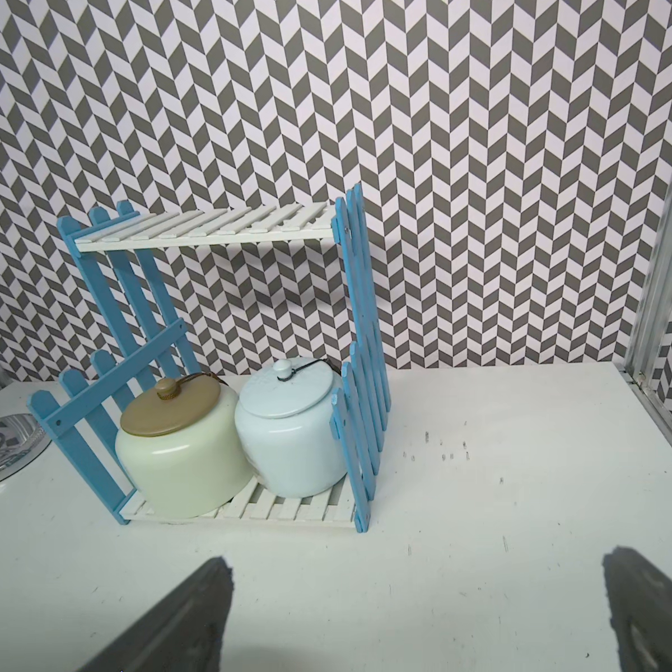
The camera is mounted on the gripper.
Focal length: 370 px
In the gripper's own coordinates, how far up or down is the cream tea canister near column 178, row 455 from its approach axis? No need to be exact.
17 centimeters down.
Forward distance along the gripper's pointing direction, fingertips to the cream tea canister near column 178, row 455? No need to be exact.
23 centimeters.
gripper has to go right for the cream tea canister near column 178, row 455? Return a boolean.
False
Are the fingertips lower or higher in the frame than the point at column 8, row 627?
Higher.
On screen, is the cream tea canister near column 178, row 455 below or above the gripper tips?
Above.
